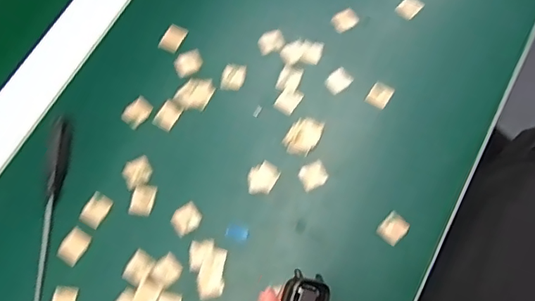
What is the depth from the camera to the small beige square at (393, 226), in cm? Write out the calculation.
Edges: (403, 218), (383, 239)
Real size across the line of sight ≈ 2.0 cm
Size in pixels = √((403 - 383)² + (239 - 218)²) = 29 px
Focal length ≈ 500 px
Distance = focal length · real size / size in pixels = 500 · 2.0 / 29 = 34.5 cm
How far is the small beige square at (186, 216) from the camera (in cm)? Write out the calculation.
Edges: (173, 227), (199, 210)
Real size across the line of sight ≈ 2.1 cm
Size in pixels = √((199 - 173)² + (227 - 210)²) = 31 px
Distance = focal length · real size / size in pixels = 500 · 2.1 / 31 = 33.9 cm
